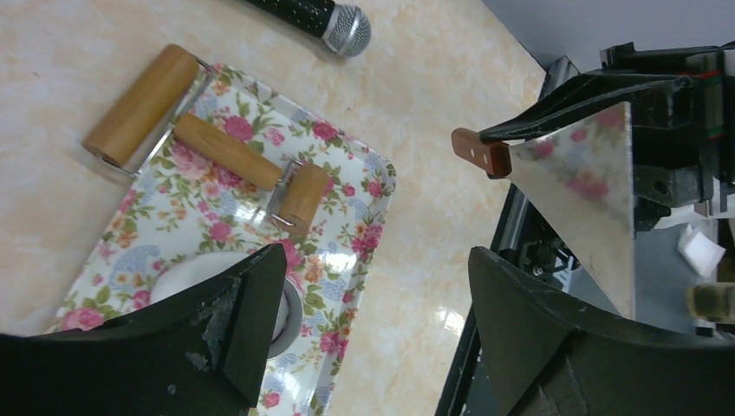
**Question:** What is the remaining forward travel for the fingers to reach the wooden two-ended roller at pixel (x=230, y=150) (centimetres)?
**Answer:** 15.1

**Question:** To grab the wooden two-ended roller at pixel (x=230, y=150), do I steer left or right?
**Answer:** left

